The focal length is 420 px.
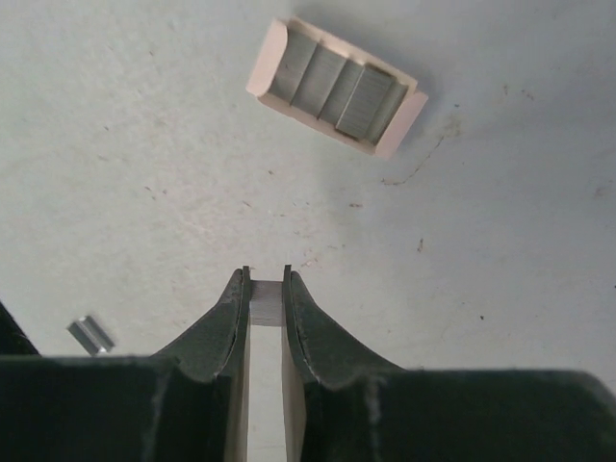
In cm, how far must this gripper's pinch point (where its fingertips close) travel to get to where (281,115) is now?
7.4

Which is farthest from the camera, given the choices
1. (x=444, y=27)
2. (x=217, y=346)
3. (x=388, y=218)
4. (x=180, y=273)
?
(x=180, y=273)

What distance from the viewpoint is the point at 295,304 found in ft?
0.345

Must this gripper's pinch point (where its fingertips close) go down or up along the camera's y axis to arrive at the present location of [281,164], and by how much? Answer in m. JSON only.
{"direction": "up", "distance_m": 0.047}

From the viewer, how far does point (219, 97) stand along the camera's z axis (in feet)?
0.580

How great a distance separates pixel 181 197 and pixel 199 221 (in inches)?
0.59

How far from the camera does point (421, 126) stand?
0.587 ft

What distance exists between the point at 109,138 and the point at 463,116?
6.20 inches

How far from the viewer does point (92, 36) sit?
168 millimetres

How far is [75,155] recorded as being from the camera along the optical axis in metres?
0.192

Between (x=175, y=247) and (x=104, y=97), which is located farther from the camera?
(x=175, y=247)

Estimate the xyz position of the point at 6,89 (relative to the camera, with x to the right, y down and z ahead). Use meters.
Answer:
(-0.140, -0.066, 0.179)

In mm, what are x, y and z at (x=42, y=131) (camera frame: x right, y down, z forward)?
(-127, -48, 187)

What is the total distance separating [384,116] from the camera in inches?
6.95

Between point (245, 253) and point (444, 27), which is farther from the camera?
point (245, 253)

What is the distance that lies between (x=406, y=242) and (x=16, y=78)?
7.71 inches

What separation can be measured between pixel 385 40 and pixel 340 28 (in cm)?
1.8

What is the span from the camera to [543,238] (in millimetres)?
198

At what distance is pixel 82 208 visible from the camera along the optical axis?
204mm

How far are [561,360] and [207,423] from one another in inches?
9.17

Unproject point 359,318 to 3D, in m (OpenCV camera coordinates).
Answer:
(0.027, 0.046, 0.224)

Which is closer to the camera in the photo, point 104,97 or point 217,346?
point 217,346

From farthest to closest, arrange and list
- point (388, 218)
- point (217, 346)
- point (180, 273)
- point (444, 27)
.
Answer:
point (180, 273)
point (388, 218)
point (444, 27)
point (217, 346)

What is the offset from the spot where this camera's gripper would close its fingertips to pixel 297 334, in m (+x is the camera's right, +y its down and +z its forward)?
(0.012, 0.005, -0.061)

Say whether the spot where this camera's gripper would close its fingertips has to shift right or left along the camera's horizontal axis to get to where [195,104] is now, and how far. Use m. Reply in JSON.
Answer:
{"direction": "left", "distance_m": 0.035}

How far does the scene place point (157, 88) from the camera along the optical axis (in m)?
0.176

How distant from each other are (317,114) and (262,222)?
0.058 m
